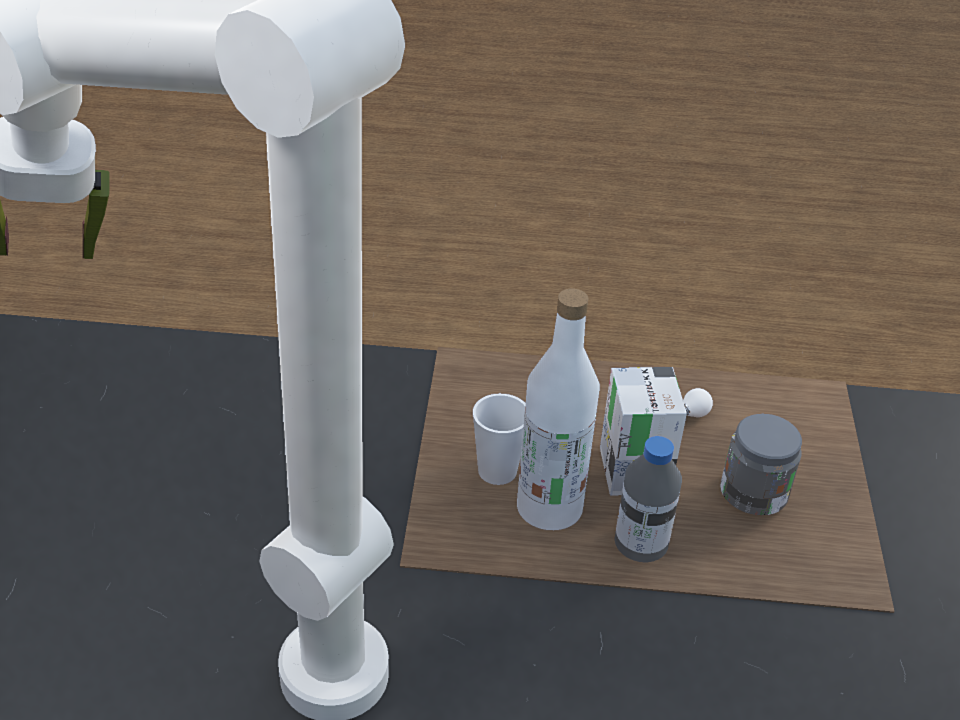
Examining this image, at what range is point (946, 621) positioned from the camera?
131.8 cm

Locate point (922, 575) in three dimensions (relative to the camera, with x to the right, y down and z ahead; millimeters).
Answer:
(489, 238, 1365)

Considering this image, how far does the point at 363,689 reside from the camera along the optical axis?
1183 millimetres

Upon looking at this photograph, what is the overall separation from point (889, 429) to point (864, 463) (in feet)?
0.252

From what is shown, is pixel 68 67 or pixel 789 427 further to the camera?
pixel 789 427

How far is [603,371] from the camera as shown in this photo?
5.255ft

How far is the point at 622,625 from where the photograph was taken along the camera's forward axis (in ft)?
4.254

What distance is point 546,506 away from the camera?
1366mm

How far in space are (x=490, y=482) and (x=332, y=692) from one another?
34.9 cm

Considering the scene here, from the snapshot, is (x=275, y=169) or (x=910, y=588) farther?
(x=910, y=588)

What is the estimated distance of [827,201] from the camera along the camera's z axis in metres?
3.376

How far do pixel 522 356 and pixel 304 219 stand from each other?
809 millimetres

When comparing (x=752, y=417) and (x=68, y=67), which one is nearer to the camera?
(x=68, y=67)

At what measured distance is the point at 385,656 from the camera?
1214 mm

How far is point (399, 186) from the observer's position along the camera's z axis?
3346mm

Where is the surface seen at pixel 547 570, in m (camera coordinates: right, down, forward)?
(0.074, 0.229, 1.346)

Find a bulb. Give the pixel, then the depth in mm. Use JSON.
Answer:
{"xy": [697, 403], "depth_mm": 1518}

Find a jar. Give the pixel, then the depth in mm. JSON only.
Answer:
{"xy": [761, 464], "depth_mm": 1367}

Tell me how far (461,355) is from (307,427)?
661mm
